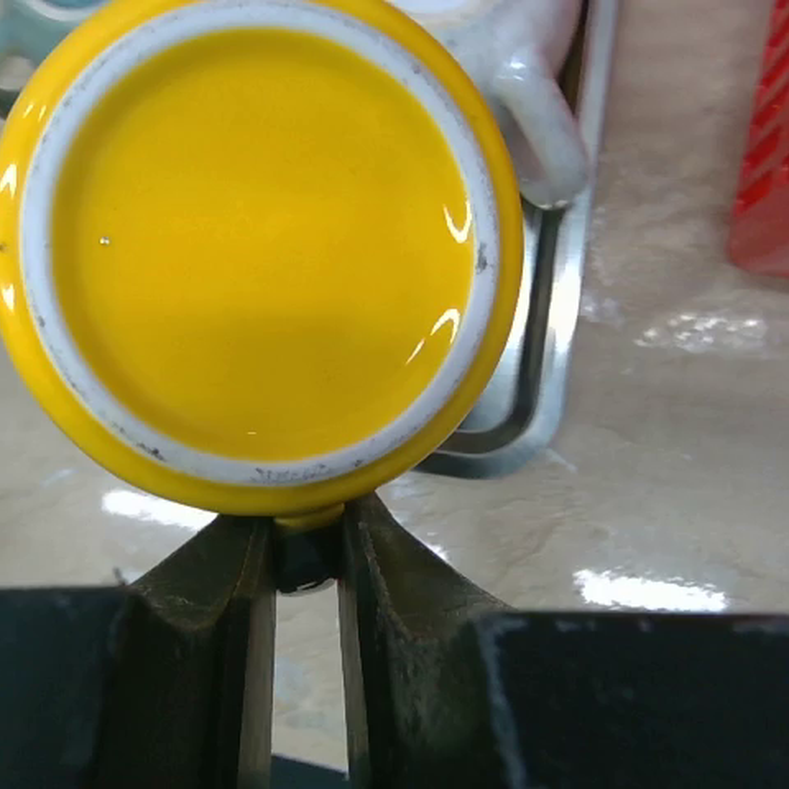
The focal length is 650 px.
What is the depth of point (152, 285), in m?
0.089
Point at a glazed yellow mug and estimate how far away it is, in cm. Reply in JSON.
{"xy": [253, 212], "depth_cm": 8.9}
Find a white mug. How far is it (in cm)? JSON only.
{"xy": [508, 41], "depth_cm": 20.3}
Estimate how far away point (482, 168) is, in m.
0.094
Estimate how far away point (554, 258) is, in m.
0.273
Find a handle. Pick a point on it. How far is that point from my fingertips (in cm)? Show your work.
Where the fingertips would meet: at (309, 482), depth ≈ 14.9 cm
Handle: at (526, 86), depth ≈ 20.9 cm
Ahead = object depth − fingertip depth = 20.9 − 14.9 = 6.0 cm
Right of the fingertips ≈ 7.0 cm
Down from the fingertips ≈ -12.2 cm
Total distance = √(ahead² + right² + down²) = √(6.0² + 7.0² + (-12.2)²) = 15.3 cm
